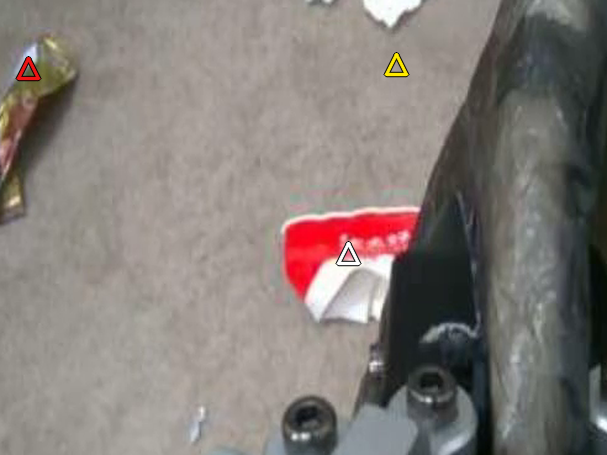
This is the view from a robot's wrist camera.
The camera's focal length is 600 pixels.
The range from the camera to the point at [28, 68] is 72.4 cm.
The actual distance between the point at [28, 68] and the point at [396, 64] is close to 40.4 cm.
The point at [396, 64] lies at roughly 70.6 cm from the camera.
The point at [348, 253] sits 53.5 cm from the camera.
